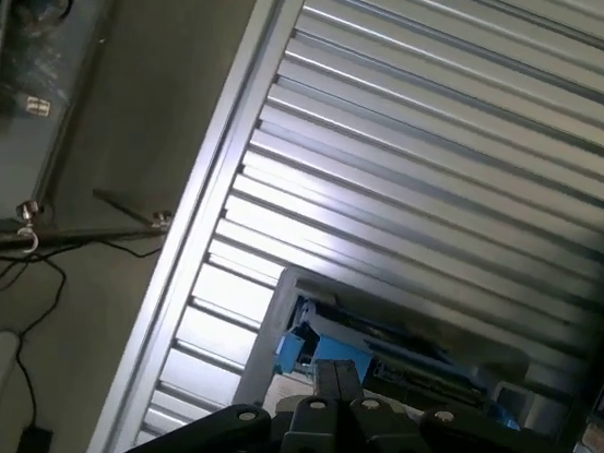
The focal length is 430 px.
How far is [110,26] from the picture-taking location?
3.892 feet

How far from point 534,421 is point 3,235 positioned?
513mm

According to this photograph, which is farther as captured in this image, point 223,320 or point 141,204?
point 141,204

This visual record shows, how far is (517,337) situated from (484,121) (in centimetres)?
17.9

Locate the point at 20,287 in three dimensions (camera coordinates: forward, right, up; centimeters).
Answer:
(122.3, -81.3, -17.7)

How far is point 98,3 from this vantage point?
41.59 inches

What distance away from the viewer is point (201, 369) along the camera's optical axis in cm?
36.0

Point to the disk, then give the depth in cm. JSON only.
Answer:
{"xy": [412, 358], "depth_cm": 23.3}

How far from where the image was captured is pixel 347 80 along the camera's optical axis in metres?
0.36

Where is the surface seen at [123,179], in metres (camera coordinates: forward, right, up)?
(1.183, -0.489, 0.129)

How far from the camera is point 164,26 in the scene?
3.852 ft

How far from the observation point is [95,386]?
3.976 feet

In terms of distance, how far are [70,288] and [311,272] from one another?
3.592 feet

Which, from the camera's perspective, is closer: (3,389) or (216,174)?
(216,174)

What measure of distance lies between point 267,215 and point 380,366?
18.6 cm

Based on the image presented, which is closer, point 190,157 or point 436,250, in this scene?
point 436,250

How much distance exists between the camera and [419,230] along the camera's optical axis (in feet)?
1.15

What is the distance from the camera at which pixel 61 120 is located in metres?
1.06
